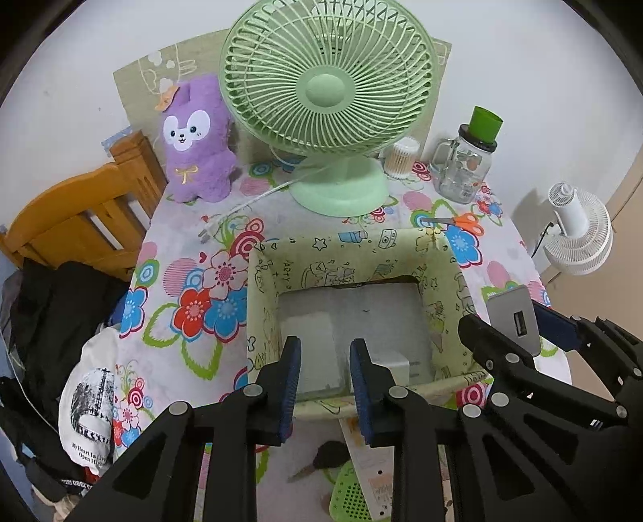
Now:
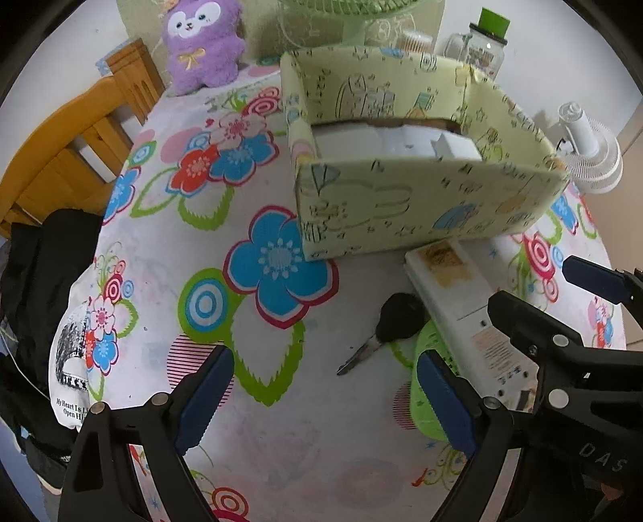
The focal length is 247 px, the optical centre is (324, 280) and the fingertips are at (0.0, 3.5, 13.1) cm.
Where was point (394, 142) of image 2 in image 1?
[353, 305]
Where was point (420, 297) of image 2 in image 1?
[346, 445]
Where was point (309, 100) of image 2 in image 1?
[278, 279]
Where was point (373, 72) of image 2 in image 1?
[332, 258]
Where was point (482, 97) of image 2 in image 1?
[439, 266]
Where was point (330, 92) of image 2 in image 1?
[295, 274]
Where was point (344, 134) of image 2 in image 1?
[301, 320]
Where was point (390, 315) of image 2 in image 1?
[324, 453]
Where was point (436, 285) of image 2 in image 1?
[352, 443]
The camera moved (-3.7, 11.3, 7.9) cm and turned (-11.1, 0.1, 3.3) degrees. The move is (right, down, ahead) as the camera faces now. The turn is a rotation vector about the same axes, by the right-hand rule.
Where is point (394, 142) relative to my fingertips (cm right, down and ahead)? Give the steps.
Same point in image 1: (353, 305)
Lens distortion: too large to triangulate
Estimated depth: about 21.3 cm
Right of the camera: about 7.0 cm
Down from the camera: about -13.9 cm
Offset = (right, down, depth) - fingertips = (7.0, -13.9, 21.3) - (0.0, 3.5, 13.1) = (7.0, -17.4, 8.2) cm
Would the fingertips close on that exact spot? no
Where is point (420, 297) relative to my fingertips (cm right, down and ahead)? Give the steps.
Same point in image 1: (346, 445)
Lens distortion: too large to triangulate
Estimated depth: about 16.4 cm
Right of the camera: about 6.8 cm
Down from the camera: about 1.2 cm
Offset = (right, down, depth) - fingertips = (6.8, 1.2, 16.4) - (0.0, 3.5, 13.1) = (6.8, -2.3, 3.3) cm
Would the fingertips close on that exact spot? no
